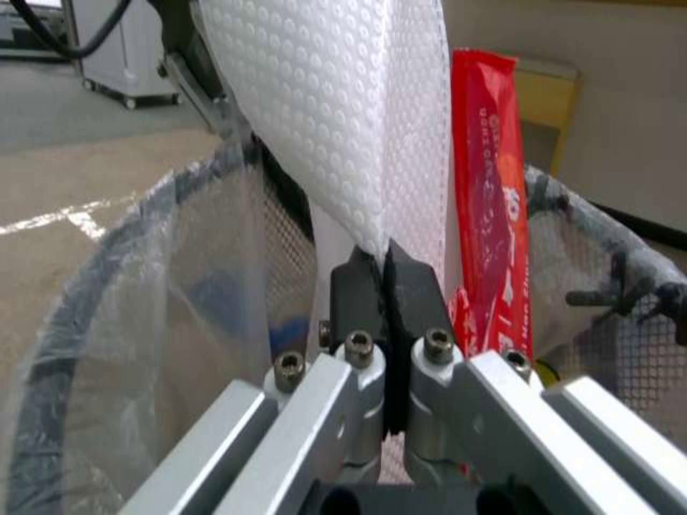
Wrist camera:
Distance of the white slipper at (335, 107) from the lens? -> 11.3cm
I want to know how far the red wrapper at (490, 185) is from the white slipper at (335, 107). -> 11.1cm
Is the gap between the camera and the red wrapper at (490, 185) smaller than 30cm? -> yes
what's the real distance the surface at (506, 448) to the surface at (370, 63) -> 9.3cm
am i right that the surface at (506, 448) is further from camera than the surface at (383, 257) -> no
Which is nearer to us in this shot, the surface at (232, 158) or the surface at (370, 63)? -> the surface at (370, 63)
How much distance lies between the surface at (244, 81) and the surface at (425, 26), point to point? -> 7.3cm
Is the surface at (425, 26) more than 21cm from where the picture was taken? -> no
